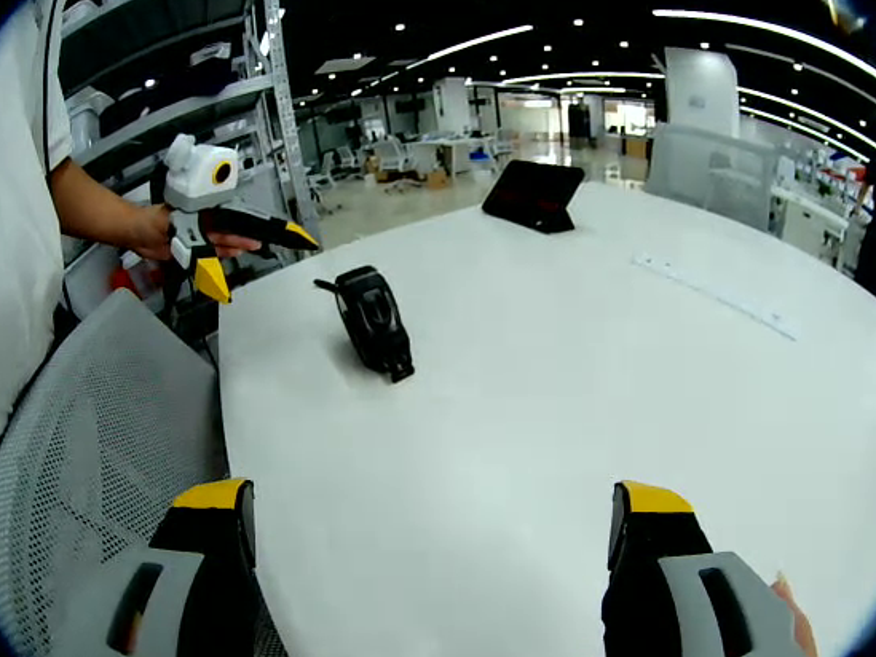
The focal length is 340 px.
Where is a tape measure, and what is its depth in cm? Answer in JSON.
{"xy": [374, 321], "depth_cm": 30.0}
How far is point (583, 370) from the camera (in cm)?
27.5
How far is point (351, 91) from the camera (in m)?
4.762
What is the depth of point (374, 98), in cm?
492.0
